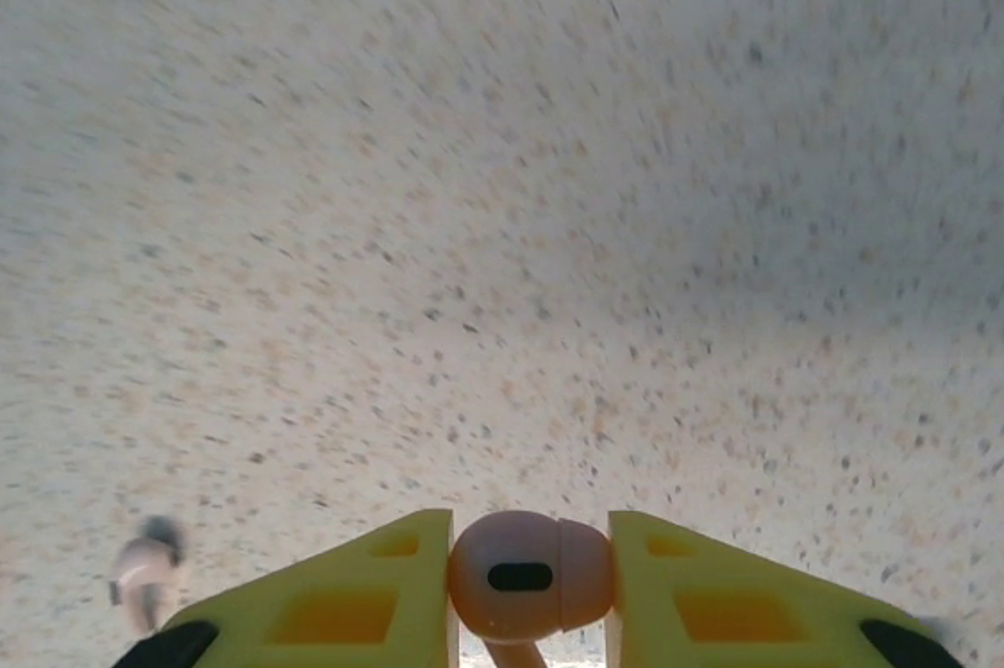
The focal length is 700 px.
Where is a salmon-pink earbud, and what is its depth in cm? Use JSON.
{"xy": [529, 576], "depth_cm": 8.1}
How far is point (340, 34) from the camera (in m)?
0.208
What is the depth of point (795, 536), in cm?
17.4
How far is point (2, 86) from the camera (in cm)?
23.7
